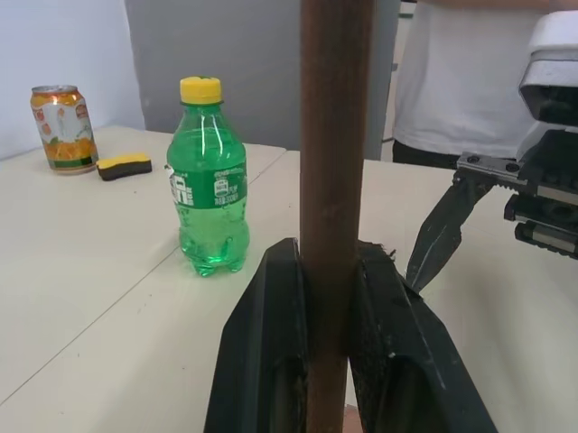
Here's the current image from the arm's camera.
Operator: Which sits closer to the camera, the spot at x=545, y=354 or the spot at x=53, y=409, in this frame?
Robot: the spot at x=53, y=409
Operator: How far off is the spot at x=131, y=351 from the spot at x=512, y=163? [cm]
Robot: about 24.9 centimetres
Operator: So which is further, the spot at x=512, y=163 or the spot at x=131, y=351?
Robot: the spot at x=131, y=351
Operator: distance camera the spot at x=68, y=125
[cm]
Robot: about 47.5 centimetres
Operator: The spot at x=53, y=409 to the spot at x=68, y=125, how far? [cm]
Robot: about 39.8 centimetres
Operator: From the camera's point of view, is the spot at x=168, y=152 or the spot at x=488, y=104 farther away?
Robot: the spot at x=488, y=104
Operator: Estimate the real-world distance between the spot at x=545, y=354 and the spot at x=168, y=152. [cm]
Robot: about 29.8 centimetres
